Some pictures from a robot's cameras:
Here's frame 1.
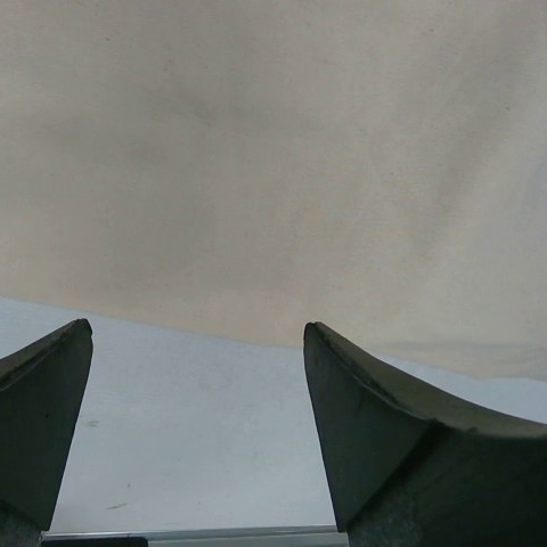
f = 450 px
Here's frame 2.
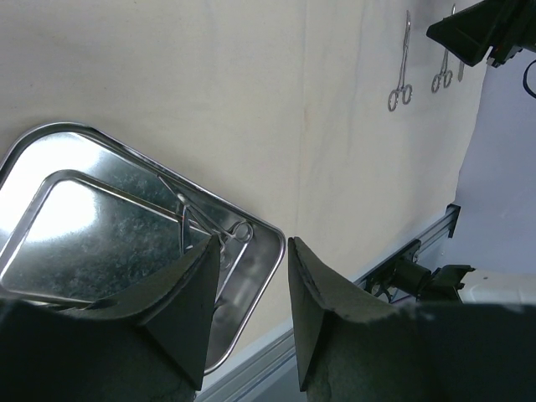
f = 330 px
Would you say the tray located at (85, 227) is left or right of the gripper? Left
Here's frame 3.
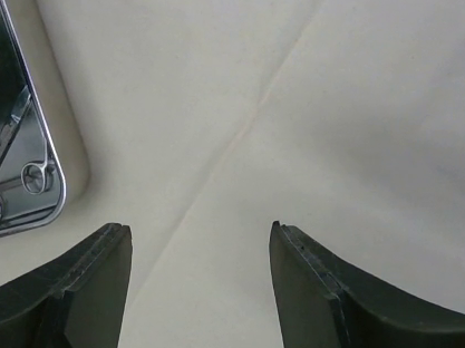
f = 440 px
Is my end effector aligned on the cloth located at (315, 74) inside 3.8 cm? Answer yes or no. No
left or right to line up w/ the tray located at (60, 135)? Left
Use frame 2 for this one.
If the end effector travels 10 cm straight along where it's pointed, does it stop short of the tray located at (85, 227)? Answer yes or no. No
